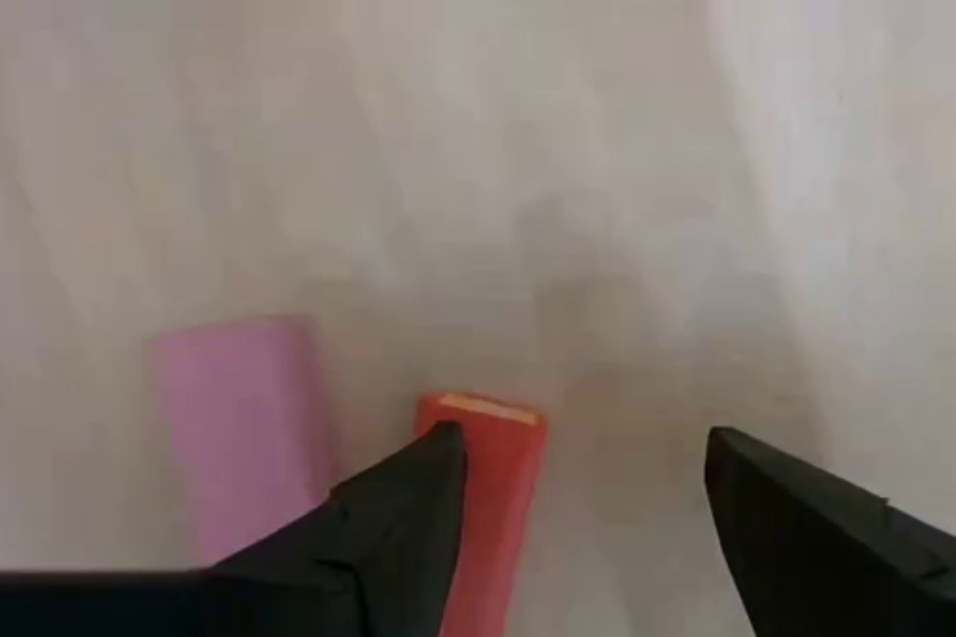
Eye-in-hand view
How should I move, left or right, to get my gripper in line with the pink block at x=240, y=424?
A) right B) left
B) left
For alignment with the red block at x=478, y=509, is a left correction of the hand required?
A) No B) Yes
B) Yes
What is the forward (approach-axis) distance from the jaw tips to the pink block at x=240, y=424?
0.3 in.
